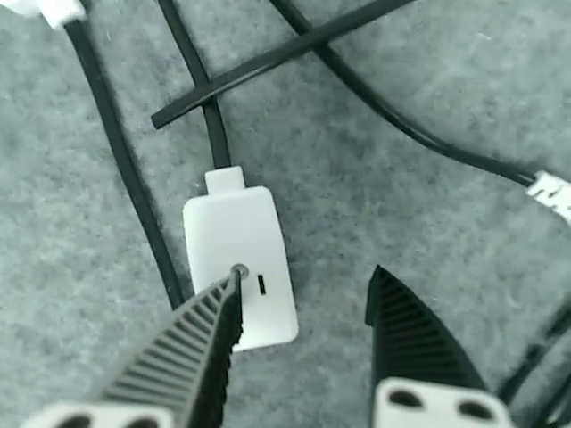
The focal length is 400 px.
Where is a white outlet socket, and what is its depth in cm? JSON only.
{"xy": [234, 241], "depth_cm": 12.8}
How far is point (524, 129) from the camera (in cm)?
13.9
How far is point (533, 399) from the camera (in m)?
0.160
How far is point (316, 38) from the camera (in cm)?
13.0
